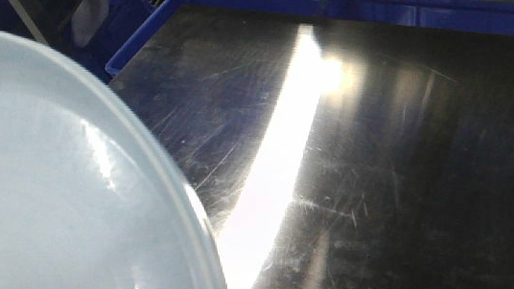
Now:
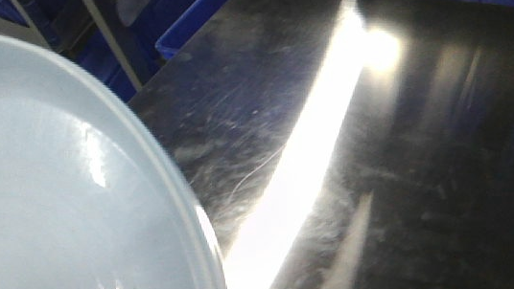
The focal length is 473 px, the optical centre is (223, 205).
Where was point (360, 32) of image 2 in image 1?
[317, 58]
